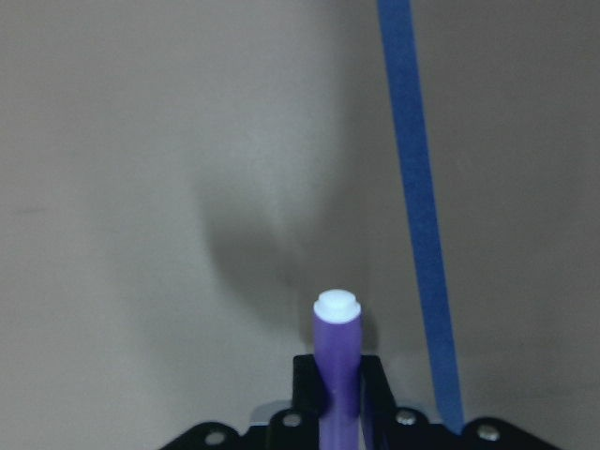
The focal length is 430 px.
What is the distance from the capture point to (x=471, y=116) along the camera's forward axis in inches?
5.46

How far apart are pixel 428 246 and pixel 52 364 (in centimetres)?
15.8

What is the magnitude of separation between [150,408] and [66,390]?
3.7cm

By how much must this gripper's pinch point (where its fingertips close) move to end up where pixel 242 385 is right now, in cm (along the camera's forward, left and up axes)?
(1.4, 3.6, -0.6)

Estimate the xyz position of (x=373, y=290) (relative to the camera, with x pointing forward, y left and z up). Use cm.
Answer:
(15.8, -2.6, -2.3)

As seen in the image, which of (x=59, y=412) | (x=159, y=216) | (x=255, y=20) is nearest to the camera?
(x=255, y=20)

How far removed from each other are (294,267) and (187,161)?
5.3 centimetres

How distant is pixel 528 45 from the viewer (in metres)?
0.131

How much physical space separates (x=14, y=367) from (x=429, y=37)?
204mm

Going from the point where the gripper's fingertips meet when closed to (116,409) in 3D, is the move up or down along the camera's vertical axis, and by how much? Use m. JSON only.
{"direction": "down", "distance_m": 0.019}

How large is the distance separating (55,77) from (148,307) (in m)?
0.088

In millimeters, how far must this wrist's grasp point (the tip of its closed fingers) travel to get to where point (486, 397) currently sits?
58

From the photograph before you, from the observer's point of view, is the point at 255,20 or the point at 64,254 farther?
the point at 64,254

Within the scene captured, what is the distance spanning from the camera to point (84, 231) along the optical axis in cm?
16.2

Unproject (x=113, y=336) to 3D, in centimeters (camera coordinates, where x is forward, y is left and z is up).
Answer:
(17.3, 7.5, -4.4)

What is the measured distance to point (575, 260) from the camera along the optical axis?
14.8 cm

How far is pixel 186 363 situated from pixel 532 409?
0.445 ft

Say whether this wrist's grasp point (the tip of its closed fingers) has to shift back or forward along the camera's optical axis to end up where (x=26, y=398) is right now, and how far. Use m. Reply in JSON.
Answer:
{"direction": "forward", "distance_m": 0.025}

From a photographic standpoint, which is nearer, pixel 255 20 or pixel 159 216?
pixel 255 20

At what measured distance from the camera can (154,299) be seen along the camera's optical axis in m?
0.167

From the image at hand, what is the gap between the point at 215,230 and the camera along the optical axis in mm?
157

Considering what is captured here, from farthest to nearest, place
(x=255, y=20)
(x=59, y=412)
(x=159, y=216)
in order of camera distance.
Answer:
(x=59, y=412), (x=159, y=216), (x=255, y=20)

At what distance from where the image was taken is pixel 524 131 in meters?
0.139

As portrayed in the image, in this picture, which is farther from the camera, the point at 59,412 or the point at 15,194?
the point at 59,412

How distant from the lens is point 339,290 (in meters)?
0.148

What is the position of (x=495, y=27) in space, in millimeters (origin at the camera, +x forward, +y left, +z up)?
(131, -58, 60)

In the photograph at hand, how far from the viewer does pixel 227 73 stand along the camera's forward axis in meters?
0.142
